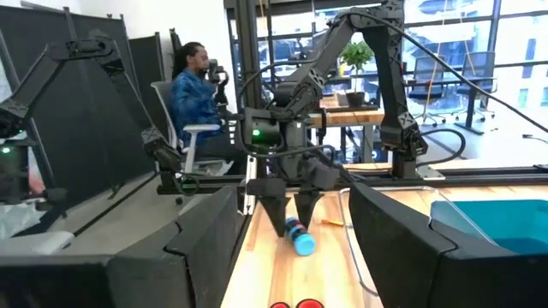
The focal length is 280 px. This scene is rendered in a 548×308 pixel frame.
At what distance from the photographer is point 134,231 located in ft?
6.976

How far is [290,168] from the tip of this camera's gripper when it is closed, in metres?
0.387

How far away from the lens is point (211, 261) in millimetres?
76

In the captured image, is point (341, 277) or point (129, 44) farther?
point (129, 44)

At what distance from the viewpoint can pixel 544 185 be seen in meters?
0.622

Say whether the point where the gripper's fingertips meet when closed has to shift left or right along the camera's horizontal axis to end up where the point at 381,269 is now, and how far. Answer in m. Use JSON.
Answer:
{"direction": "right", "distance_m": 0.022}

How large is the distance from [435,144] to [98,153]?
3786mm

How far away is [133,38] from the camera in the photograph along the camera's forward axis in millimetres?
3362

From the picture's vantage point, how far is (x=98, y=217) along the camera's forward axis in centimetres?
236.1

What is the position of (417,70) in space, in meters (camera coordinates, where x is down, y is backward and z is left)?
(-1.223, -4.188, -2.192)

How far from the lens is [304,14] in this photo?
168.76 inches

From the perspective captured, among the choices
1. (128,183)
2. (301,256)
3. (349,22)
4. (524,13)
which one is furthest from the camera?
(524,13)

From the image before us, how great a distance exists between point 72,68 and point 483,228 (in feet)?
9.881

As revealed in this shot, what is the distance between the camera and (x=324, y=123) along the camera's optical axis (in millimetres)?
1591

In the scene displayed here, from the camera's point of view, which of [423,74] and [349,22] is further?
[423,74]

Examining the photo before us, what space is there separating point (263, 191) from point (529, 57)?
5.193 meters

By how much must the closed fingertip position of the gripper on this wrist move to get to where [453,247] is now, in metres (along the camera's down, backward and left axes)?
(0.003, 0.048, -0.029)

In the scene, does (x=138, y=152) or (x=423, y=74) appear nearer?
(x=138, y=152)

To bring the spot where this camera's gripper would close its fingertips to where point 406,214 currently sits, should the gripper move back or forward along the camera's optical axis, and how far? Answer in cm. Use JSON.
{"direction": "back", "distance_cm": 3.1}

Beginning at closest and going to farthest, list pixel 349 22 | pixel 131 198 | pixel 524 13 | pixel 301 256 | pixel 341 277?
pixel 341 277, pixel 301 256, pixel 349 22, pixel 131 198, pixel 524 13

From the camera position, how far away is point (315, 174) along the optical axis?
0.477 meters

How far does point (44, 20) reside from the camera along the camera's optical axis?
7.305ft

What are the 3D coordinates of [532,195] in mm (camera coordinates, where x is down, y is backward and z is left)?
(93, -587, -551)

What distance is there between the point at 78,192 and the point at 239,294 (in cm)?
278.8

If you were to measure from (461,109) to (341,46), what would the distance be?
459.0cm

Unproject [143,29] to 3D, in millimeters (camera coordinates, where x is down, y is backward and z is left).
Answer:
(-1504, -3415, 1584)

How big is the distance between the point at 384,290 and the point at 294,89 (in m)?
0.419
